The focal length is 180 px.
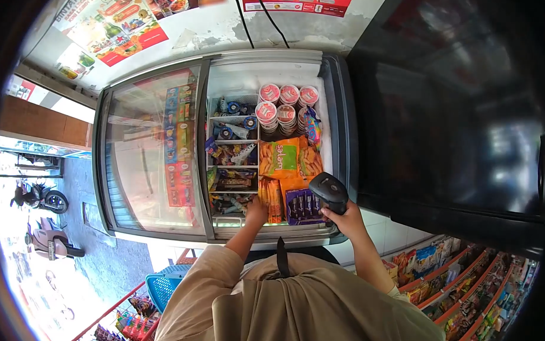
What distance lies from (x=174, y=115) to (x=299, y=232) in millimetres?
561

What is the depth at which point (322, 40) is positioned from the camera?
1.666ft

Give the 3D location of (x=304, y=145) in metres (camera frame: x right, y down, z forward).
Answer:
(0.123, -0.098, 0.707)

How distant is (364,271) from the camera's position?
1.098ft

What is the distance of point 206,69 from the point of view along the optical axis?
498mm

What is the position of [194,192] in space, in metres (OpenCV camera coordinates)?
(-0.241, 0.065, 0.522)

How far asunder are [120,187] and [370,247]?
3.526m

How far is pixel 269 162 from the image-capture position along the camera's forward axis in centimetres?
65.9

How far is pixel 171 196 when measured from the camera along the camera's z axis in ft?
1.694

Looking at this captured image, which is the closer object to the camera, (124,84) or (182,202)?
(182,202)

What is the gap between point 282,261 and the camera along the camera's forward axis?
0.380m

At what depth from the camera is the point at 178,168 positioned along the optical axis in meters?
0.513

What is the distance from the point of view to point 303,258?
389 millimetres

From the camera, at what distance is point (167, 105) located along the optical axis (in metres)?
0.499

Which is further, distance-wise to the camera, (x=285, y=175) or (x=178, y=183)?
(x=285, y=175)

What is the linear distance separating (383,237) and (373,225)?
0.560ft

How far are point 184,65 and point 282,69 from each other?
0.364 m

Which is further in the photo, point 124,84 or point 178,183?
point 124,84

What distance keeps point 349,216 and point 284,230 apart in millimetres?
260

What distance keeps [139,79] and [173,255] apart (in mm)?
1337

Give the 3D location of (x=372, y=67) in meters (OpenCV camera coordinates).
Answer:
(0.369, -0.386, 0.527)
